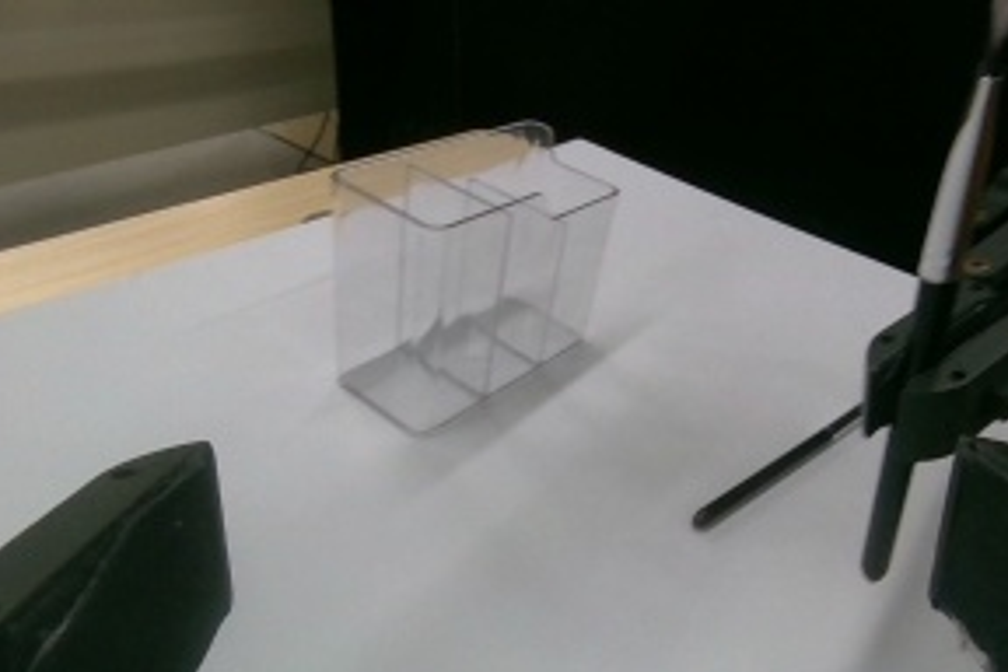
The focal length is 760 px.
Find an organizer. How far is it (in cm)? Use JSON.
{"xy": [495, 288], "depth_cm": 31.6}
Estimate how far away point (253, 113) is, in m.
1.575
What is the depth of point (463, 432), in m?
0.340
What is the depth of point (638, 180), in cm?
59.3
